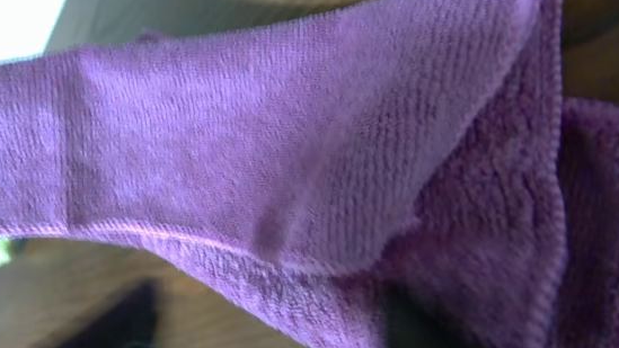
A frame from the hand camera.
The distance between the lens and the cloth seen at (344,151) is 10.8 cm.
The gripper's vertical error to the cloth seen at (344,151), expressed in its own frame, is 3.2 cm up.
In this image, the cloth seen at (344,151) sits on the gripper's right.
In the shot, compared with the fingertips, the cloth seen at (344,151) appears higher.
